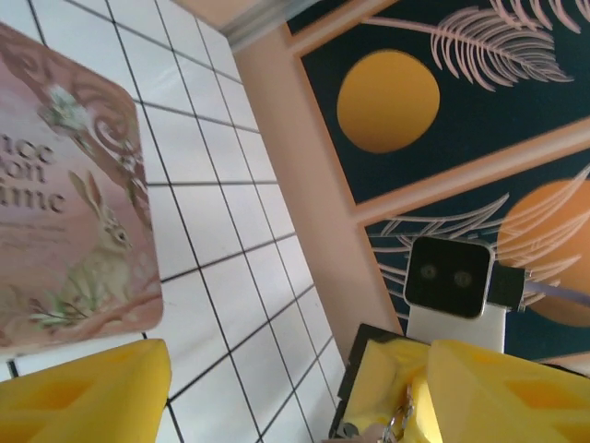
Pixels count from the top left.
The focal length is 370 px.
Q: Taking the surface at <72, 249> as the closer one, how much farther is the surface at <560, 173> (millimeters)? Reply in plain English.
A: The surface at <560, 173> is farther by 373 millimetres.
Q: depth of the surface at <145, 346>
(Unit: millimeters) Reply in plain English.
A: 85 millimetres or so.
Q: If you stretched a string from the surface at <40, 108> straight to the surface at <86, 50>, how long would it be (millimeters)? Reply in plain English.
A: ~207 millimetres
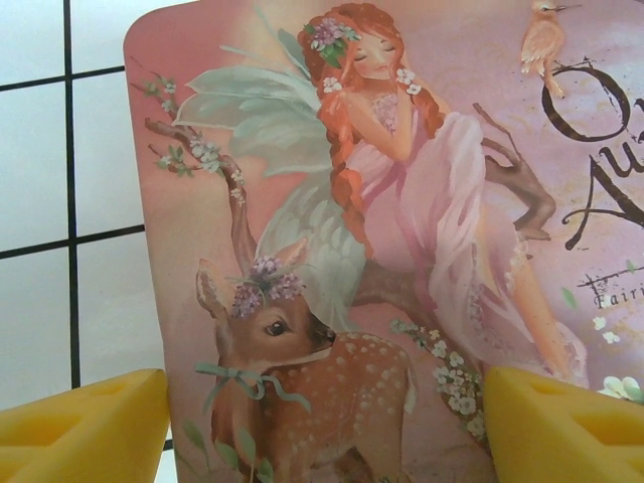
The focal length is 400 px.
Q: Taking the surface at <219, 457> as the closer one, how much farther is the surface at <261, 99> (millimeters)? Reply in plain English.
A: The surface at <261, 99> is farther by 25 millimetres.
Q: depth of the surface at <257, 148>
(Unit: millimeters) Reply in plain English.
A: 106 millimetres or so.
Q: If you stretched a string from the surface at <219, 457> straight to the surface at <504, 433>, how long would it be (millimeters)? Reply in plain English.
A: ~61 millimetres
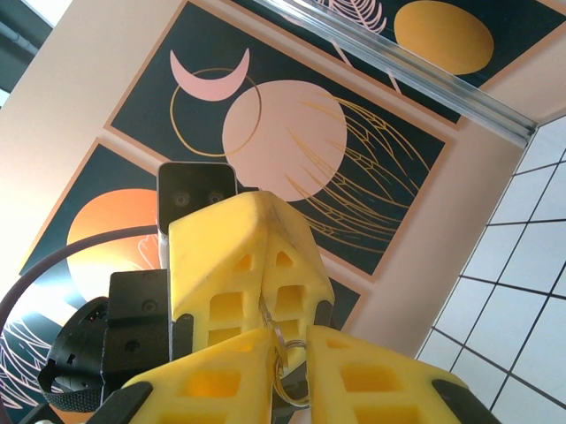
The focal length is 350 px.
Q: Taking the surface at <470, 318> as the closer one, how much farther is the surface at <103, 226> (millimeters)? Reply in plain English.
A: The surface at <103, 226> is farther by 190 millimetres.
Q: depth of the surface at <20, 371>
(Unit: millimeters) Reply in plain English.
A: 681 millimetres or so.
Q: If you stretched a string from the surface at <103, 226> straight to the surface at <32, 227>, how long would it be (millimeters)? Reply in plain English.
A: ~148 millimetres
